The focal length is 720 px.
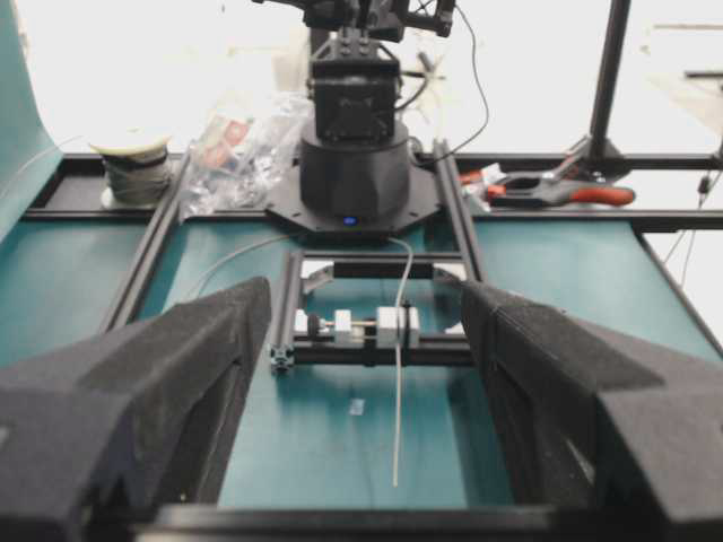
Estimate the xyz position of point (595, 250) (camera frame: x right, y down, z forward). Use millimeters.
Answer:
(262, -32, 766)

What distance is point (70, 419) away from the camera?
0.309ft

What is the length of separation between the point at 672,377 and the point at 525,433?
41 mm

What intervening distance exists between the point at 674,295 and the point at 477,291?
60.5 centimetres

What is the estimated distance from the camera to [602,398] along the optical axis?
0.093m

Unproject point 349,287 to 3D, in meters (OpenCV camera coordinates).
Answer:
(0.002, 0.007, 0.701)

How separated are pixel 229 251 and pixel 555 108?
0.729 metres

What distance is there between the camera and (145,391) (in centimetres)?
10.4

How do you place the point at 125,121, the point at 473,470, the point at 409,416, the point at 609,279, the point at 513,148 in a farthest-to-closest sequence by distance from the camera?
1. the point at 513,148
2. the point at 125,121
3. the point at 609,279
4. the point at 409,416
5. the point at 473,470

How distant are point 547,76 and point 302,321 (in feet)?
3.459

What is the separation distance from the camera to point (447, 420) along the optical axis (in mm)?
545

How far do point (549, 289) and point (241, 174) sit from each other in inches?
15.58

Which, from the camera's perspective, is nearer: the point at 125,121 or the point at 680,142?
the point at 125,121

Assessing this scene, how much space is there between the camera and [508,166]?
0.968m

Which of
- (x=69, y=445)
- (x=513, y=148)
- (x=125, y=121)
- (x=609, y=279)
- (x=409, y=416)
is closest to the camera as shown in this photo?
(x=69, y=445)

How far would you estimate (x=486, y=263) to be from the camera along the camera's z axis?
2.434ft

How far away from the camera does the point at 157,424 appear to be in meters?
0.105

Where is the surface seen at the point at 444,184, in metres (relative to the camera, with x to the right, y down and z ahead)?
(0.114, -0.112, 0.847)

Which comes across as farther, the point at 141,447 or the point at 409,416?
the point at 409,416

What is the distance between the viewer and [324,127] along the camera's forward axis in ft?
2.428

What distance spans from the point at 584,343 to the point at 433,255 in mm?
581

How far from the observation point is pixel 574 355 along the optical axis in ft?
0.356

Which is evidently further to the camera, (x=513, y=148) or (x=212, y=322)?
(x=513, y=148)
